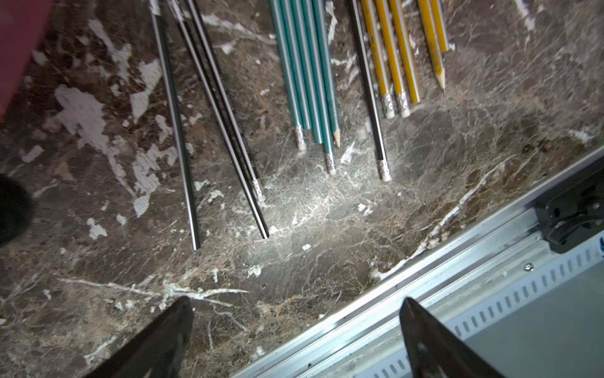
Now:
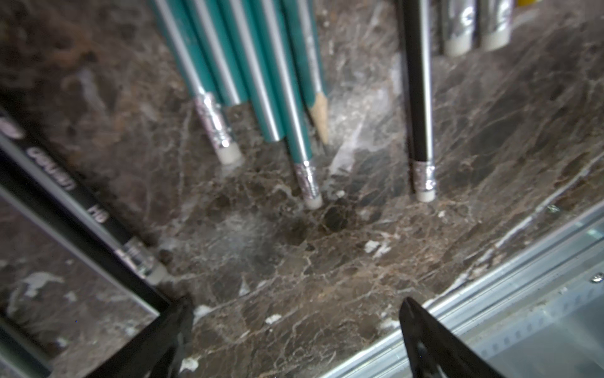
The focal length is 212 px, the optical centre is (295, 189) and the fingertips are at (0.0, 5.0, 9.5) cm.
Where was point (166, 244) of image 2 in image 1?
[267, 186]
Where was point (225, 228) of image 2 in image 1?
[293, 182]
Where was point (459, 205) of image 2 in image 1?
[408, 190]
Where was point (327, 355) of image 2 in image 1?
[336, 292]
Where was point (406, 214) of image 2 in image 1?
[379, 191]
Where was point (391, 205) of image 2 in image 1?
[370, 184]
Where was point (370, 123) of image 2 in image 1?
[358, 141]
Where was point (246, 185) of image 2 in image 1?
[305, 162]
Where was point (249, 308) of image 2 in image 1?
[295, 234]
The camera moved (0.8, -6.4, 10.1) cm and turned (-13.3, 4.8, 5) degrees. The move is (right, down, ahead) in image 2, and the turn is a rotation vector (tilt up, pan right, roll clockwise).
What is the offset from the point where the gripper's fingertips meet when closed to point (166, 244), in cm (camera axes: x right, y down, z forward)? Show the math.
In image 1: (267, 186)
Lens distortion: small
With the camera's turn undone = (267, 186) rotated by (13.3, -4.8, -5) degrees = (245, 139)
Parallax in y = 139 - 244 = -105 px
Pixels from centre = 139 - 189 = -50 px
Depth = (focal length × move down - pixels from centre × move ahead) / parallax = (212 × (-6.4) - (-50) × 10.1) / (-105) = (-1356.8 - (-505)) / (-105) = -851.8 / (-105) = 8.1 cm
Right of the camera = (x - centre x) × depth / focal length = (166 - 295) × 8.1 / 212 = -4.9 cm
Down from the camera = (y - centre y) × depth / focal length = (244 - 189) × 8.1 / 212 = 2.1 cm
From the fingertips = (right, down, depth) - fingertips = (-4.9, 2.1, 8.1) - (0.0, 5.0, 9.5) = (-4.9, -2.9, -1.4) cm
Would closing now pinch that exact spot? no
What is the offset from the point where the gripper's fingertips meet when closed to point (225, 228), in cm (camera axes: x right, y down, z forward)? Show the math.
In image 1: (293, 182)
Lens distortion: small
With the camera's turn undone = (293, 182) rotated by (13.3, -4.8, -5) degrees = (272, 132)
Parallax in y = 132 - 228 = -96 px
Pixels from centre = 132 - 189 = -57 px
Depth = (focal length × move down - pixels from centre × move ahead) / parallax = (212 × (-6.4) - (-57) × 10.1) / (-96) = (-1356.8 - (-575.7)) / (-96) = -781.1 / (-96) = 8.1 cm
Right of the camera = (x - centre x) × depth / focal length = (225 - 295) × 8.1 / 212 = -2.7 cm
Down from the camera = (y - centre y) × depth / focal length = (228 - 189) × 8.1 / 212 = 1.5 cm
From the fingertips = (right, down, depth) - fingertips = (-2.7, 1.5, 8.1) - (0.0, 5.0, 9.5) = (-2.7, -3.5, -1.4) cm
Would closing now pinch that exact spot? no
